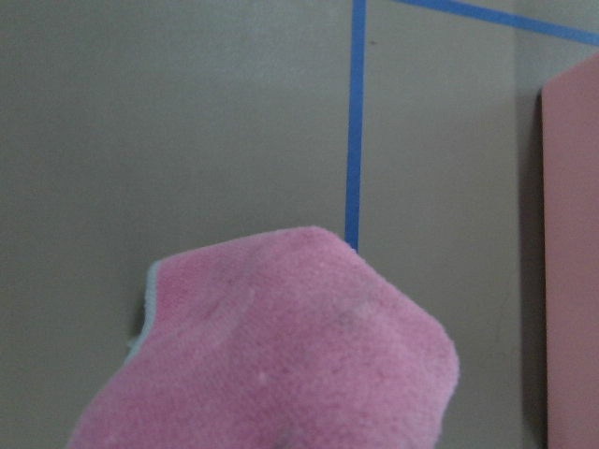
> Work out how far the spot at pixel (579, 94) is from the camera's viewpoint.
Approximately 11.8 in.
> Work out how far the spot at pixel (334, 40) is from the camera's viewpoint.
Approximately 11.6 in.
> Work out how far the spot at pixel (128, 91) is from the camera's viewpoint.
Approximately 10.1 in.
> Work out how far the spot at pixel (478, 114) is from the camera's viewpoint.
Approximately 12.7 in.
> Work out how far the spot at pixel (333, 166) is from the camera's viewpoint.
Approximately 11.4 in.
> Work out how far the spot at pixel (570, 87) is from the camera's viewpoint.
Approximately 12.2 in.
